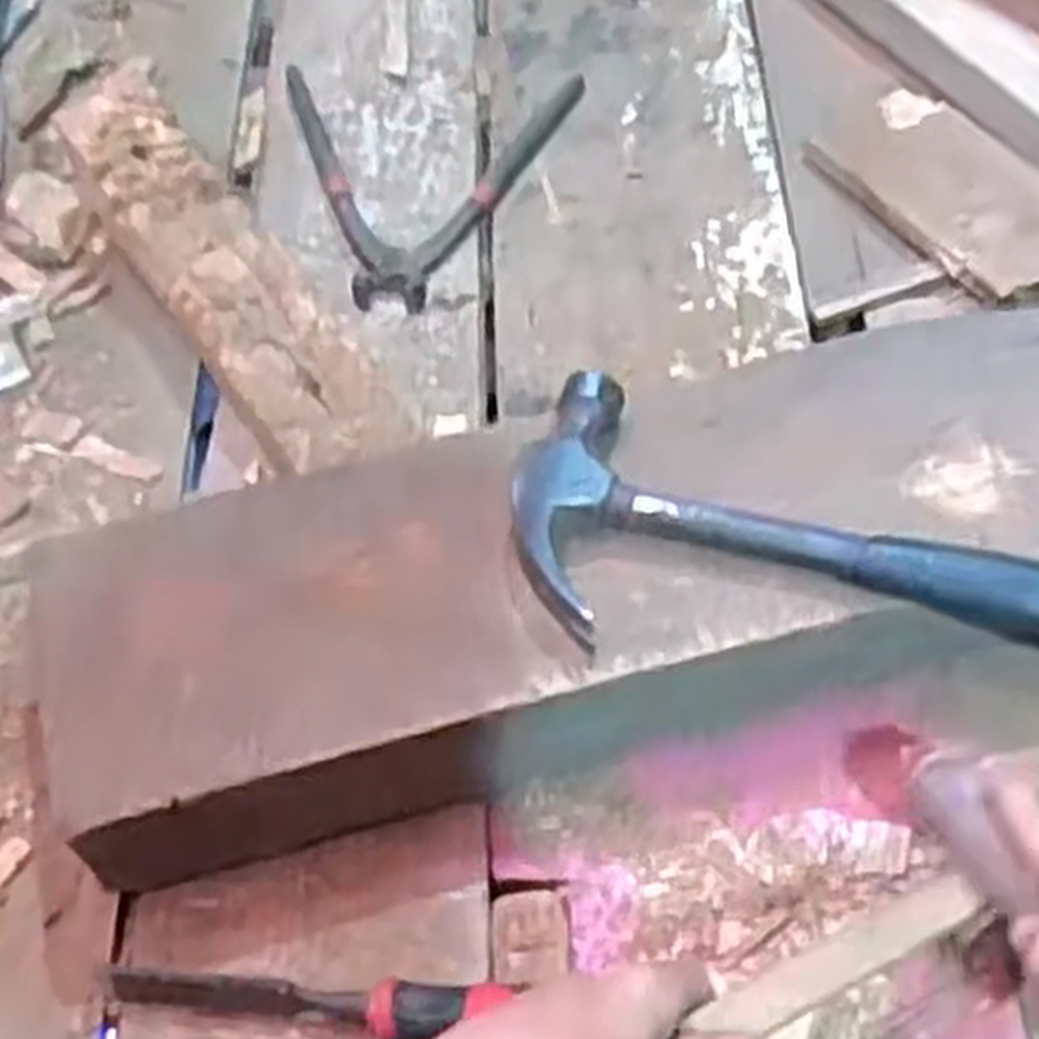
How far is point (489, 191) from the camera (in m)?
0.827
